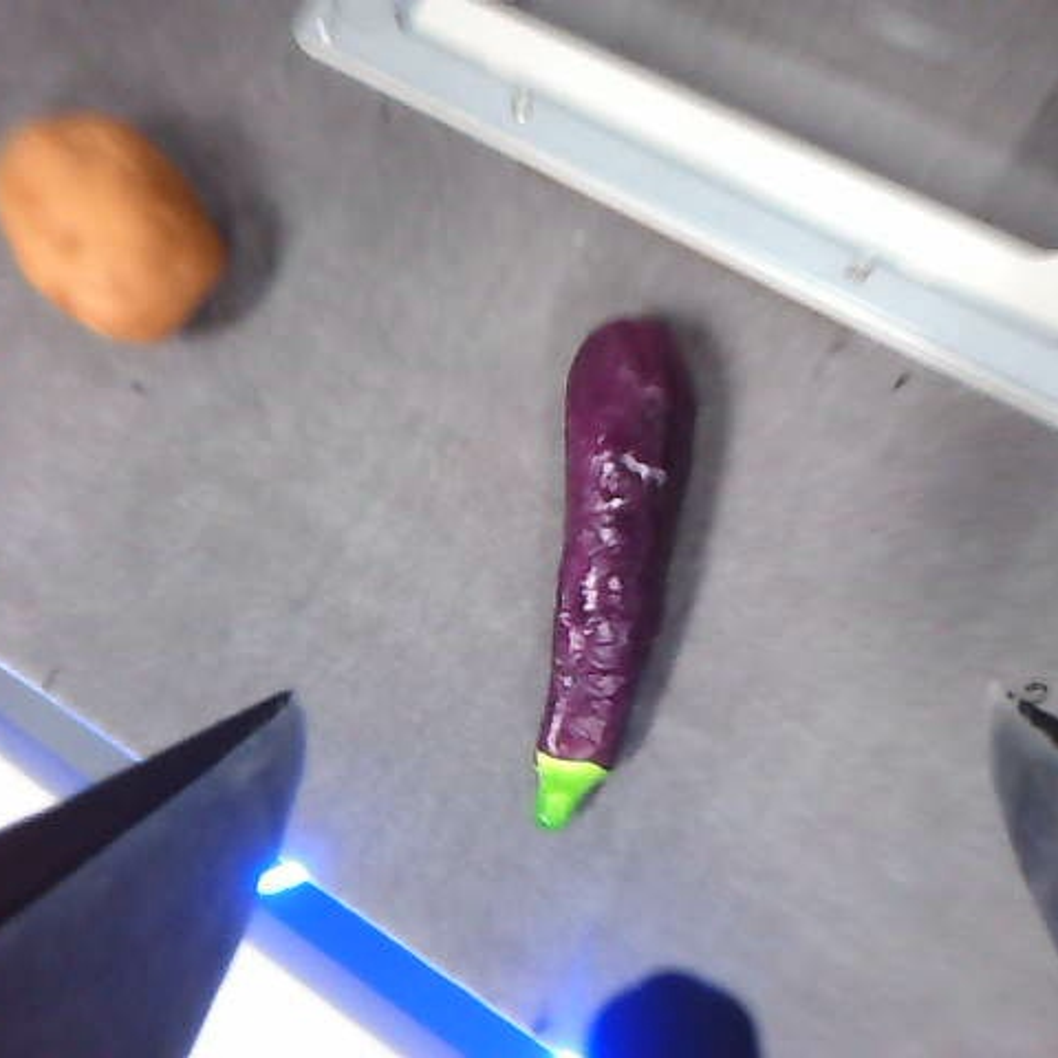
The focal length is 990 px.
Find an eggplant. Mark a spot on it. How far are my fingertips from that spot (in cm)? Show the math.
Where the fingertips would meet: at (667, 764), depth: about 12.3 cm
Eggplant: at (629, 406), depth: about 31.4 cm
Ahead = object depth - fingertip depth = 31.4 - 12.3 = 19.1 cm
Right of the fingertips: about -1.1 cm
Down from the fingertips: about -6.8 cm
Straight-line distance = sqrt(ahead^2 + right^2 + down^2) = sqrt(19.1^2 + (-1.1)^2 + (-6.8)^2) = 20.3 cm
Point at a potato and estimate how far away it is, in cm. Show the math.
Location: (109, 232)
Opposite edges: (37, 288), (166, 159)
Size in the image = sqrt((166 - 37)^2 + (288 - 159)^2) = 182 px
Physical size: about 6.2 cm
Distance from the camera = focal length * physical size / size in the image = 990 * 6.2 / 182 = 33.7 cm
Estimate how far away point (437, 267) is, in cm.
36.5
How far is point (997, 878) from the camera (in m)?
0.322
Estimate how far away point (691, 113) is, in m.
0.309
